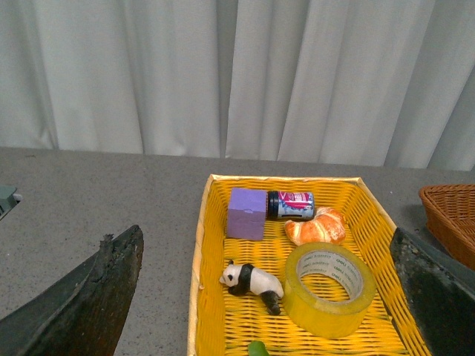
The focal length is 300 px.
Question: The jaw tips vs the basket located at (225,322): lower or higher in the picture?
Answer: Higher.

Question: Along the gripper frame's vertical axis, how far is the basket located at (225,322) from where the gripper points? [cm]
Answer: 25.7 cm down.

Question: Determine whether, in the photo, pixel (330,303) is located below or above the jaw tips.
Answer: Below.

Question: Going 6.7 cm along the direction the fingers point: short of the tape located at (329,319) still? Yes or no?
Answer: yes

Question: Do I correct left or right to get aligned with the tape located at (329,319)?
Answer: Right!

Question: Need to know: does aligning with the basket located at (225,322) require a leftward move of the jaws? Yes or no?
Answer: yes

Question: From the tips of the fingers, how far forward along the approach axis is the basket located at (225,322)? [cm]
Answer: 14.5 cm.

